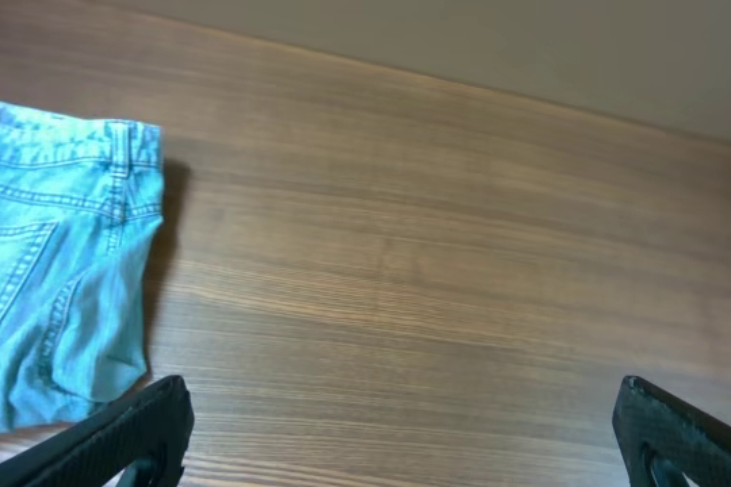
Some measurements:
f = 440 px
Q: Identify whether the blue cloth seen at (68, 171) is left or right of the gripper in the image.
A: left
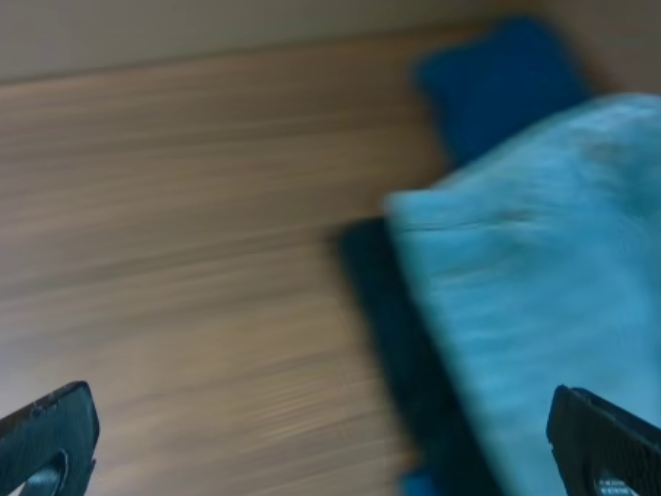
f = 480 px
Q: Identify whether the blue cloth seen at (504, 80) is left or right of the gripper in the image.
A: right
